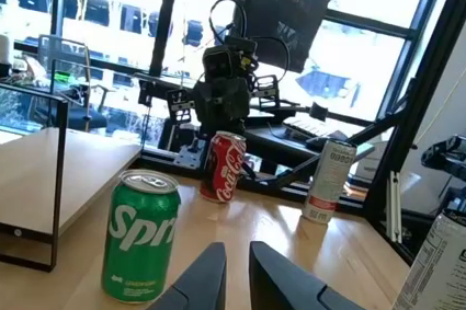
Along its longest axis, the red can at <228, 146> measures 124 millimeters.
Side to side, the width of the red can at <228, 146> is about 61 millimeters.
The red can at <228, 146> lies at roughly 618 millimeters from the camera.
